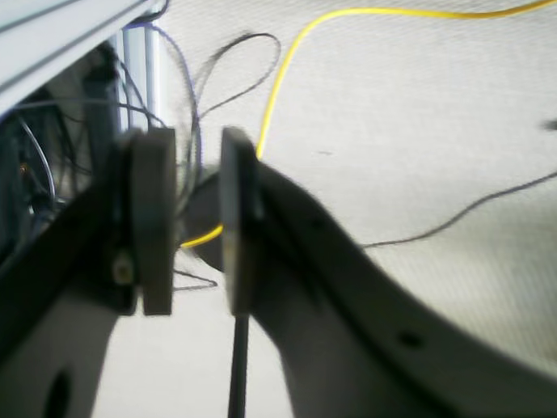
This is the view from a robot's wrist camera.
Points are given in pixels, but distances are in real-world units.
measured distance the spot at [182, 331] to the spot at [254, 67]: 23 inches
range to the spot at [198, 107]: 26 inches
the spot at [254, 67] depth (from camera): 25 inches
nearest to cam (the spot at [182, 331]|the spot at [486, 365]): the spot at [486, 365]
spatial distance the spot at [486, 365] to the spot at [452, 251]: 32 inches
